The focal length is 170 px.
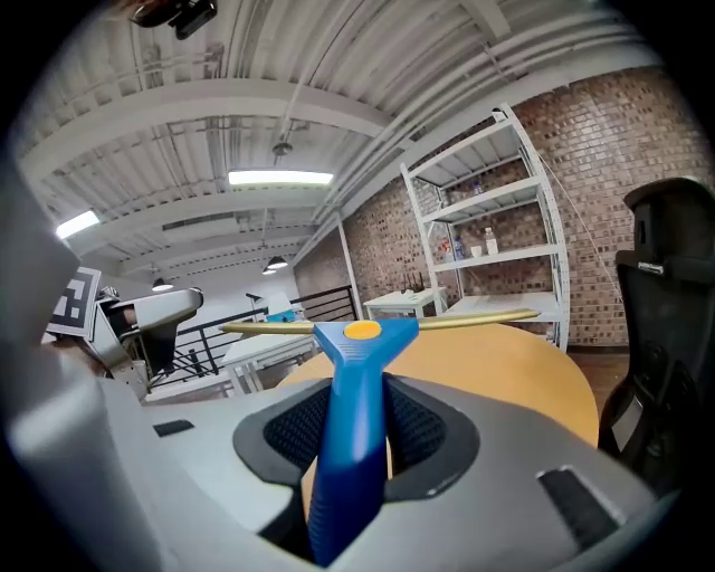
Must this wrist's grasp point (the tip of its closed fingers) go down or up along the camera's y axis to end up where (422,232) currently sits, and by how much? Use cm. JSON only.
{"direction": "up", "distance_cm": 50.2}

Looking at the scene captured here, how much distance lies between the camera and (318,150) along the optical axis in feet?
6.605

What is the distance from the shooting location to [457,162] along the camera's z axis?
1.150 metres

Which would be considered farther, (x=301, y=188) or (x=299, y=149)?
(x=301, y=188)

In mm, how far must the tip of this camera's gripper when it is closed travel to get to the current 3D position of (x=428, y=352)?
640

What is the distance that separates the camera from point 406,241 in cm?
236.9

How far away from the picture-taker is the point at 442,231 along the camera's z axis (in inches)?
73.52

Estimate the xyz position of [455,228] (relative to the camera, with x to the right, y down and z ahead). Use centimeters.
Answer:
(109.5, -66.3, 170.6)

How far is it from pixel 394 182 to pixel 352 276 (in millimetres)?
2017

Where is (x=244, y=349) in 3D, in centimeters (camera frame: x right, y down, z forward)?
(-90.3, 49.2, 113.5)

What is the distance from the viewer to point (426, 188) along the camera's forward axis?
1866 mm

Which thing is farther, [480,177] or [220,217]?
[220,217]

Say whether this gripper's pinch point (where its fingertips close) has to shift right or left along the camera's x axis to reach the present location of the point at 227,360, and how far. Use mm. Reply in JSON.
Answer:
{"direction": "left", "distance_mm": 886}

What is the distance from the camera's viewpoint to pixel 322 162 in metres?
2.313

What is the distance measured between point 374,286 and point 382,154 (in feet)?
7.221

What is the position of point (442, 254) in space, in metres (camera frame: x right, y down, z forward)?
(1.041, -0.404, 1.938)

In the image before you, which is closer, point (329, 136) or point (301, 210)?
point (329, 136)

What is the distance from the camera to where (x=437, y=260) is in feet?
6.645

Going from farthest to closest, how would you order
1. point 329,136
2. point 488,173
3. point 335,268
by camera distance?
point 335,268 → point 329,136 → point 488,173

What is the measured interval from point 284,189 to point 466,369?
3.521 m

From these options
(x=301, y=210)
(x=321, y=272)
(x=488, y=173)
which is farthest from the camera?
(x=321, y=272)

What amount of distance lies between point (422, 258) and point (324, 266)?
334.6 cm

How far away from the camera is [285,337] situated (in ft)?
4.189

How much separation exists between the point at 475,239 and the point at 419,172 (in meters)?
0.926

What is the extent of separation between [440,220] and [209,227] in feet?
12.050

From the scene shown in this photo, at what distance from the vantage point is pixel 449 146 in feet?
4.837

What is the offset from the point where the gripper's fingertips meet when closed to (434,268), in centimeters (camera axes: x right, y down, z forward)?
(63.0, -20.3, 121.5)
